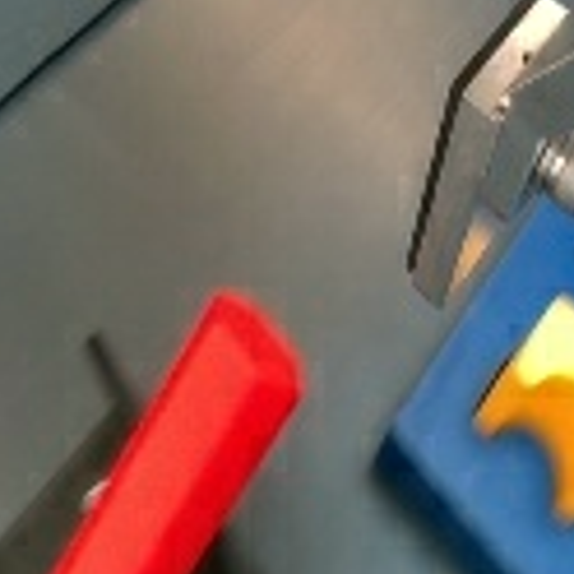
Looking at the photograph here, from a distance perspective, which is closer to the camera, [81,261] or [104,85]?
[81,261]

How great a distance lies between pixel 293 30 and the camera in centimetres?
42.6

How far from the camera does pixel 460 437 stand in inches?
12.12

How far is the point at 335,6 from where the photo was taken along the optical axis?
0.433m

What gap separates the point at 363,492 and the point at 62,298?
16.7 cm

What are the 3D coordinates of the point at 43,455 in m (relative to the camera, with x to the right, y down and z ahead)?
(-0.117, 0.061, 0.344)

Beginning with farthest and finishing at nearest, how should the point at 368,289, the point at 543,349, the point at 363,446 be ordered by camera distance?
1. the point at 368,289
2. the point at 363,446
3. the point at 543,349

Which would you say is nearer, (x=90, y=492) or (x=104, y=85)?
(x=90, y=492)

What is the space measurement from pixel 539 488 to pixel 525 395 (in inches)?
1.56

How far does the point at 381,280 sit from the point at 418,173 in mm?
55

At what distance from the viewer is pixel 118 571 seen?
0.256 metres

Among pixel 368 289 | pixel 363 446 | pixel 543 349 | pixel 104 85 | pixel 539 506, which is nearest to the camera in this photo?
pixel 543 349

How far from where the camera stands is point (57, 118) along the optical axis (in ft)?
1.311

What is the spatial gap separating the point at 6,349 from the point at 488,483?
0.760 feet

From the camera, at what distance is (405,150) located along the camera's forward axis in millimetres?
406

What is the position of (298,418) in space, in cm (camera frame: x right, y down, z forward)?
(0.5, 4.8, 35.7)

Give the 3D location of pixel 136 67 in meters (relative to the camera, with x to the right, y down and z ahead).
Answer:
(-0.088, -0.097, 0.413)

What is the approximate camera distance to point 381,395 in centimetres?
36.3

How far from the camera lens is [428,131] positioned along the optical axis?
16.19 inches

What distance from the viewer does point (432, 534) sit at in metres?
0.341

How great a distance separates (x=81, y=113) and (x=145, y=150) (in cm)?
4.3

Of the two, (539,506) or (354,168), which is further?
(354,168)

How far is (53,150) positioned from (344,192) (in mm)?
163
